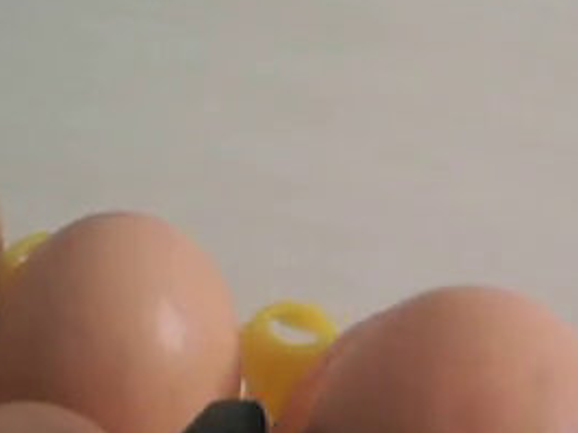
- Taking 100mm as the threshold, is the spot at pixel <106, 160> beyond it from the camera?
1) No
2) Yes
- 2
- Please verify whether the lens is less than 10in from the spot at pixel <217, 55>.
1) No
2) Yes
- 1
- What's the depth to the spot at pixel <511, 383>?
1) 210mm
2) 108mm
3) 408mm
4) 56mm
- 2
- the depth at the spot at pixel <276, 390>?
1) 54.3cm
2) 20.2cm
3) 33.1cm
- 2
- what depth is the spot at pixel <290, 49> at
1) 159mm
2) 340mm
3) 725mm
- 2
